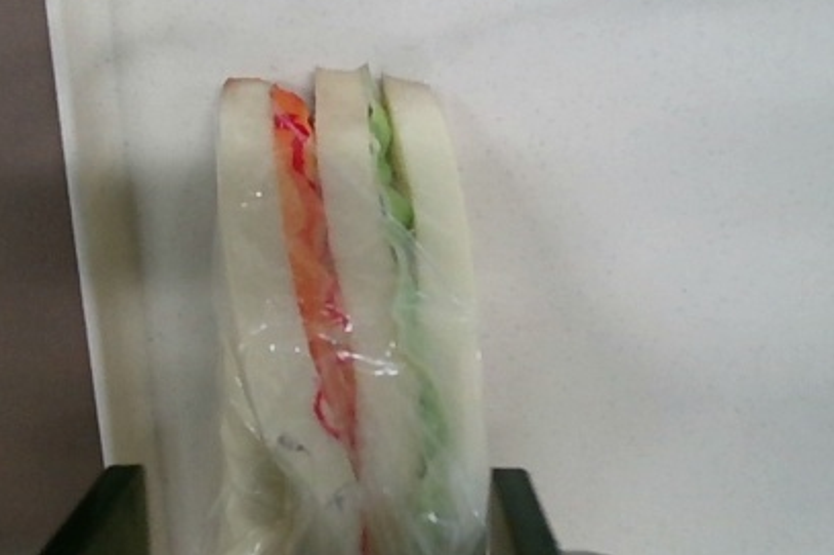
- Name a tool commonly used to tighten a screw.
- A screwdriver
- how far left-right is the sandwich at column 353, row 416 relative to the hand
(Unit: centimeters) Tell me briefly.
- 0.7 cm to the right, roughly.
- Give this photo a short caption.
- Wrapped sandwich between gripper tips
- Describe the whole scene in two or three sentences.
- A sandwich in clear plastic wrap lies on a pale, lightly speckled surface, with orange-red filling between two of its bread slices and green filling between the next two. Two dark gripper tips show at the bottom edge, one on either side of it. A darker brownish area runs along the left side, beyond the edge of the pale surface.
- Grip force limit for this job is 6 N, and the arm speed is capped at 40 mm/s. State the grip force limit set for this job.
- 6 N
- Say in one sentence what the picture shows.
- The picture shows a plastic-wrapped sandwich with white bread and colourful fillings on a pale surface, with dark gripper tips near the bottom.
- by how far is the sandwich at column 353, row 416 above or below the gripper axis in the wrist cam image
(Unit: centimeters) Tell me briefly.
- 2.2 cm up.
